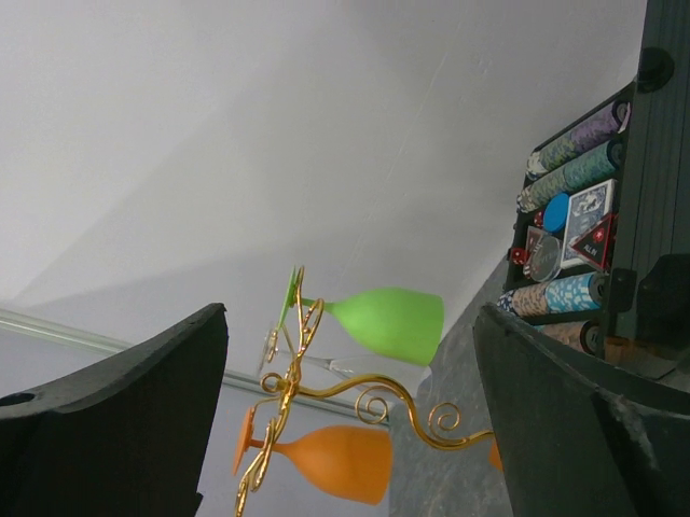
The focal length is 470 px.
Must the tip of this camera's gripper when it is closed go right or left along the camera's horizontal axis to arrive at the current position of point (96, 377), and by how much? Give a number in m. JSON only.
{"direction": "left", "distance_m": 0.049}

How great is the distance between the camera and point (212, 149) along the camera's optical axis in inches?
29.33

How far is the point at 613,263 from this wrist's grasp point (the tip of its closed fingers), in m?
0.182

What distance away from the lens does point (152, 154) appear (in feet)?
2.489

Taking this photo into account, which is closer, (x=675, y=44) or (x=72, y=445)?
(x=72, y=445)

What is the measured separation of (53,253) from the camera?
0.912 m

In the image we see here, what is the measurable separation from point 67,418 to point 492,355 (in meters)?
0.104

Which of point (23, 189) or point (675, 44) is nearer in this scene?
point (675, 44)

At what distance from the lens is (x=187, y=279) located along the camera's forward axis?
0.930 m

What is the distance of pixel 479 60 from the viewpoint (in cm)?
63.0

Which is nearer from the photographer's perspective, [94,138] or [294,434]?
[94,138]

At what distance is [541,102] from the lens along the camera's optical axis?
25.93 inches

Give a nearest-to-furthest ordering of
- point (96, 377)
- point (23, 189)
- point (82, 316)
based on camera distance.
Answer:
point (96, 377) → point (23, 189) → point (82, 316)

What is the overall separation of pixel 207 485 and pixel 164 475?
0.957 m

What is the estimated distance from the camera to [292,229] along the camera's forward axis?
2.738ft

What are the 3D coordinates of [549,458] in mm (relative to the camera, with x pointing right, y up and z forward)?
(41, -40, 92)

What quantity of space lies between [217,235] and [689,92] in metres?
0.734

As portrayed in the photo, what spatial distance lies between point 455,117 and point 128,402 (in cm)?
67.4

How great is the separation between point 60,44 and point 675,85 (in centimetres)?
73.8

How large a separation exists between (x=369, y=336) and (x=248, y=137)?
0.400 meters

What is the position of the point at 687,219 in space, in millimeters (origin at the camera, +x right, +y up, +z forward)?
(185, 21, 245)

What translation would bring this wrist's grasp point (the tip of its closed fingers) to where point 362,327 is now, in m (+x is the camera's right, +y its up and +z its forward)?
(0.017, -0.056, 0.341)

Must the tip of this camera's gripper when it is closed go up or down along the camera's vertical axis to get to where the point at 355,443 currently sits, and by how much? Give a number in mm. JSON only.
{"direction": "down", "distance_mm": 190}

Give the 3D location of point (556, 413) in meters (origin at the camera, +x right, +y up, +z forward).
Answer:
(0.041, -0.030, 0.089)

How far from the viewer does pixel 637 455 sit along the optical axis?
0.063 meters

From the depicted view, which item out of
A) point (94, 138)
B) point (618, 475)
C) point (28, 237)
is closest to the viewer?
point (618, 475)

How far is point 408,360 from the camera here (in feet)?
1.639
